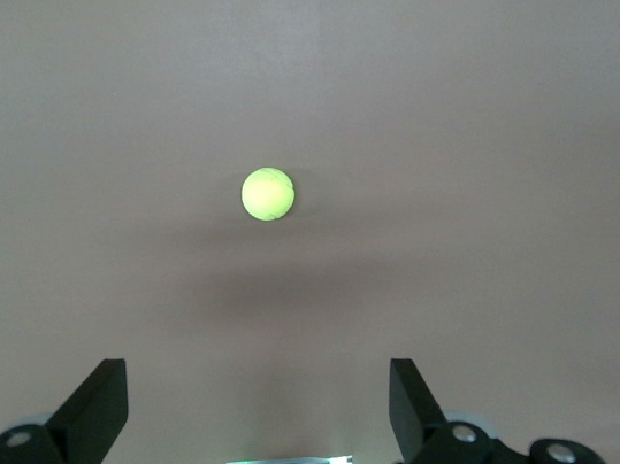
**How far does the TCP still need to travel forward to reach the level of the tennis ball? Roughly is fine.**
38 cm in the pointing direction.

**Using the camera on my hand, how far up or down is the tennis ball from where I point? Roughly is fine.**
Shift 3 cm up to line up.

